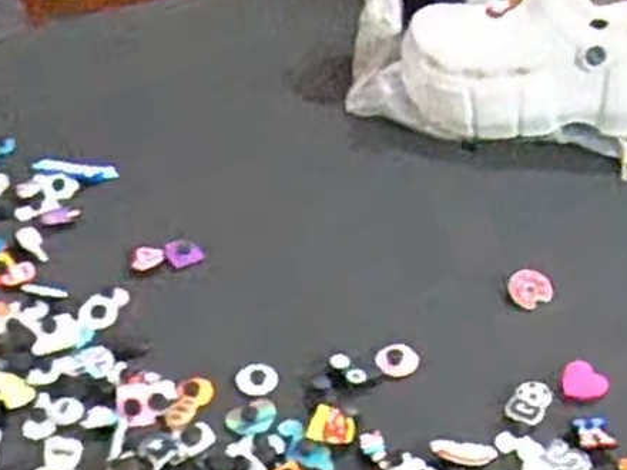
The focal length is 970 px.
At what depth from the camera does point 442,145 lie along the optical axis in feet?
2.747

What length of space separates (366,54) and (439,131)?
0.469 feet

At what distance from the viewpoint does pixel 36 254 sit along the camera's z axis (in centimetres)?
72.9

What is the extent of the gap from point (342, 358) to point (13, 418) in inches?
8.12

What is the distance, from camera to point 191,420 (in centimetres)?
58.6

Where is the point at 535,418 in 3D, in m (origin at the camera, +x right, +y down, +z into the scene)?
(0.132, 0.109, 0.562)

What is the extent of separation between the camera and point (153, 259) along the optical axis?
27.90 inches

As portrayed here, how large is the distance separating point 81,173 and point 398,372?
327 mm

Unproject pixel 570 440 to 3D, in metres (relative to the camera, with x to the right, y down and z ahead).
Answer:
(0.151, 0.120, 0.549)

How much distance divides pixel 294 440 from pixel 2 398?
188 millimetres

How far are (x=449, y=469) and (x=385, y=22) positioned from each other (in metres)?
0.553

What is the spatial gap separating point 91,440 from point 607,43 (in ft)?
1.615

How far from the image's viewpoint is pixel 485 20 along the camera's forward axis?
2.630ft

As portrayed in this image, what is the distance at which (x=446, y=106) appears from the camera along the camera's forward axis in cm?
81.9

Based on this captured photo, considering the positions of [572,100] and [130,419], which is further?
[572,100]

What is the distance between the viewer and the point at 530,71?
78.4 centimetres

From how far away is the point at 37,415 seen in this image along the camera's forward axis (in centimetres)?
60.1

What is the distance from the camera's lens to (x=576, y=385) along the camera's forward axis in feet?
1.936

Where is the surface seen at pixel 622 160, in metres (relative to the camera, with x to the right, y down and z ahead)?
(0.250, -0.061, 0.775)
